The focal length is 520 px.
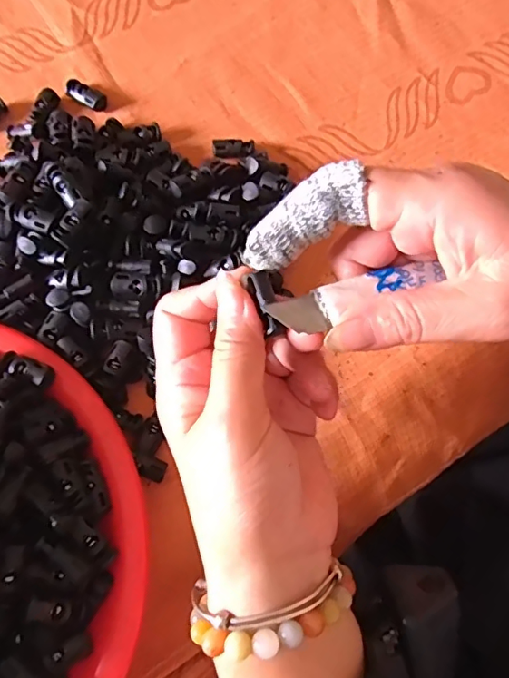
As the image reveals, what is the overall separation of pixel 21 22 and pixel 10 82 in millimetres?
53

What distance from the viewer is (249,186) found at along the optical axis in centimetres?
30.8

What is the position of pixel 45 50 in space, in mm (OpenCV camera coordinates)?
(-148, -204, 381)

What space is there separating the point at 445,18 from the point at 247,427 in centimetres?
36.9

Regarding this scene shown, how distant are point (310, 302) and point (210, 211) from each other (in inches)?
4.88

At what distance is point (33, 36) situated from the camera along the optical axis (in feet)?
1.261

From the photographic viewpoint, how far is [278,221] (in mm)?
195

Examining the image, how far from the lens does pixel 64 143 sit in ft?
1.081

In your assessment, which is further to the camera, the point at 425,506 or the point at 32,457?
the point at 425,506

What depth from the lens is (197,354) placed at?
216mm

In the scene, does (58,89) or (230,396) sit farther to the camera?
(58,89)

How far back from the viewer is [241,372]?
7.55 inches

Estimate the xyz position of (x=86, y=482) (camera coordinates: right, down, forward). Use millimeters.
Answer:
(-82, 70, 250)

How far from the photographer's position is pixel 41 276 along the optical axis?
0.297 meters

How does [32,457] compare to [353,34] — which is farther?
[353,34]

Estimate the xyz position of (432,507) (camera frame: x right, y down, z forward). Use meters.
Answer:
(0.140, 0.133, 0.396)

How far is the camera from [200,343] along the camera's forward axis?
0.218m

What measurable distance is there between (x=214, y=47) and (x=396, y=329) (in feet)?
0.968

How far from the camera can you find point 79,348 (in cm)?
28.4

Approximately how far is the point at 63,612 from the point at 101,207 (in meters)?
0.215

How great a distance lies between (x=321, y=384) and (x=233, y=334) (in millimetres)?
41

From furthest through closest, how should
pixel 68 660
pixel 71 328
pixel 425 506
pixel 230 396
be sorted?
pixel 425 506 → pixel 71 328 → pixel 68 660 → pixel 230 396

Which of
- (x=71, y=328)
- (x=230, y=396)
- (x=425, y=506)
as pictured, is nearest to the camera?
(x=230, y=396)
